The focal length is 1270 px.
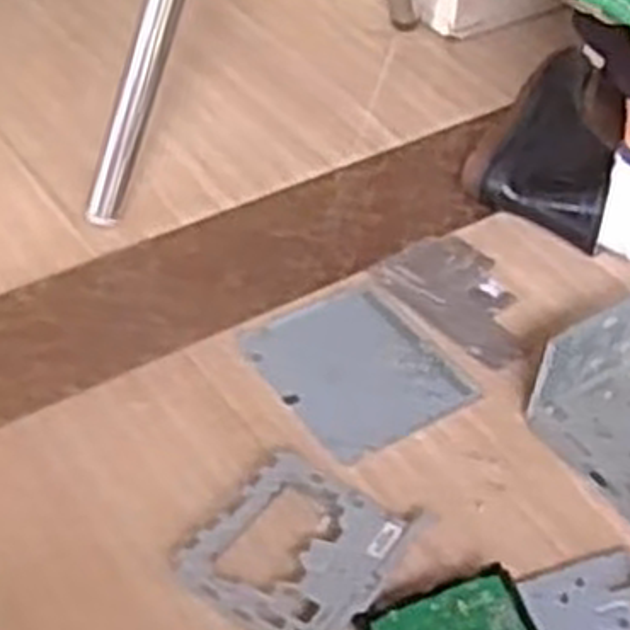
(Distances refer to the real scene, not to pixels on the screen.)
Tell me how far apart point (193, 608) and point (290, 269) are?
0.38m

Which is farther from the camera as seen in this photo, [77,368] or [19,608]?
[77,368]

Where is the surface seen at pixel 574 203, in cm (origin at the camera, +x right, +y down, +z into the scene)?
(25.7, -11.0, 124.7)

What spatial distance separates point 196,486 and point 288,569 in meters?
0.11

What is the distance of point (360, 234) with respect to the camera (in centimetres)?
125.7

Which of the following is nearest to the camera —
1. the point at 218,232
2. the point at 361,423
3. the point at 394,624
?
the point at 394,624

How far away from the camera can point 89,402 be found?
3.576 feet

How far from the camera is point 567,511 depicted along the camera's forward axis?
102.2 cm

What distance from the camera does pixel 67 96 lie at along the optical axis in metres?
1.44

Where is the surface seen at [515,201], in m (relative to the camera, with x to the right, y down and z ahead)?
(0.202, -0.114, 1.271)

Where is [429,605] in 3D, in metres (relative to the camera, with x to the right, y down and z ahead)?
(0.084, 0.210, 0.936)

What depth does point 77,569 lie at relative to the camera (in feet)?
3.15

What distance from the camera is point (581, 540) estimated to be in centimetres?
100.3

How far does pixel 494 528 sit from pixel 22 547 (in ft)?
1.18

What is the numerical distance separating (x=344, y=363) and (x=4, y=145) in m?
0.46

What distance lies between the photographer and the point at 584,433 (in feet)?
3.54

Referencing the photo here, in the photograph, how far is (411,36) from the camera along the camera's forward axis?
5.077 ft

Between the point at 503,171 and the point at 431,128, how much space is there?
209 millimetres

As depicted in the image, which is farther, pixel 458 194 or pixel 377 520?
pixel 458 194

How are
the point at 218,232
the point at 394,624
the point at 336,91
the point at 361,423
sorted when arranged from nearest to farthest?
1. the point at 394,624
2. the point at 361,423
3. the point at 218,232
4. the point at 336,91

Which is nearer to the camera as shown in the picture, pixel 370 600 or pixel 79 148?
pixel 370 600

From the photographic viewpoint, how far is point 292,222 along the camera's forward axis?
126.5 cm

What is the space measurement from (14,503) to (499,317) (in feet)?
1.51
